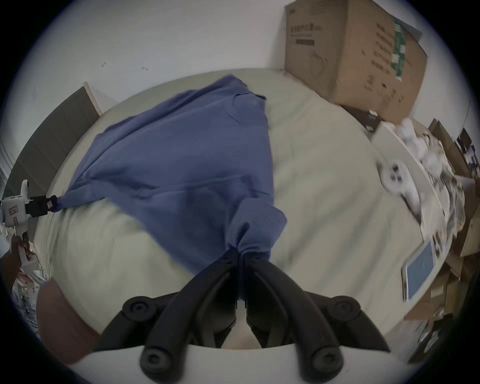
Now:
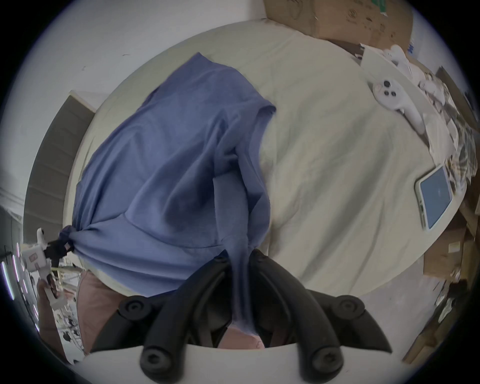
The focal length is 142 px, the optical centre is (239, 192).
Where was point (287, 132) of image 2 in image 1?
[301, 231]
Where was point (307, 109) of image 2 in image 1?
[322, 204]
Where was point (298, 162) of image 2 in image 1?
[307, 266]
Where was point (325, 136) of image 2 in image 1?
[334, 237]
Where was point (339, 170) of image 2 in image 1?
[340, 272]
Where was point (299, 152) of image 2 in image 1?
[309, 255]
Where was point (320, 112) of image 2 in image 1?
[334, 207]
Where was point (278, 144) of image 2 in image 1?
[291, 245]
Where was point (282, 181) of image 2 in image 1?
hidden
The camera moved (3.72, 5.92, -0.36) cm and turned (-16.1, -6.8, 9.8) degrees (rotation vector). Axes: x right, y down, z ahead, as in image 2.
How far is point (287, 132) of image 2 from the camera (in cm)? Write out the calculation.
Same point in image 1: (301, 231)
Lens distortion: too large to triangulate
Depth by eye ~ 15.1 cm
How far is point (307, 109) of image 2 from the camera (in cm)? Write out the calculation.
Same point in image 1: (322, 204)
Lens distortion: too large to triangulate
Depth by eye ~ 15.3 cm
